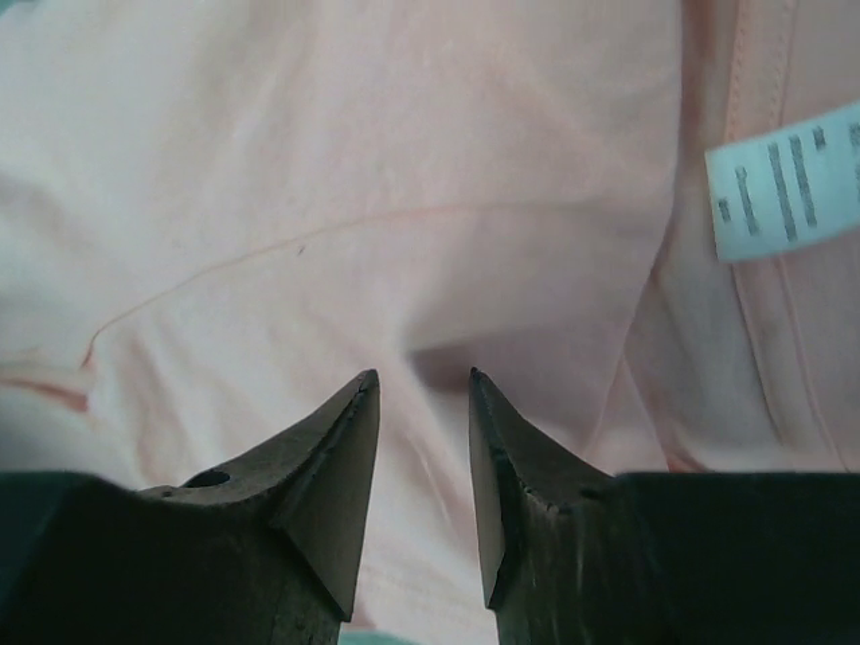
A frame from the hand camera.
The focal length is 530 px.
Prompt: Moving the cloth at x=266, y=200 which way, right or left, would make it less off-centre in the picture?
Response: right

Prompt: Is the cloth at x=266, y=200 closer to the right or left edge of the photo?
Response: left

Prompt: To centre the small white neck label at x=784, y=184 by trimming the frame, which side should I trim, right or left?
Response: left

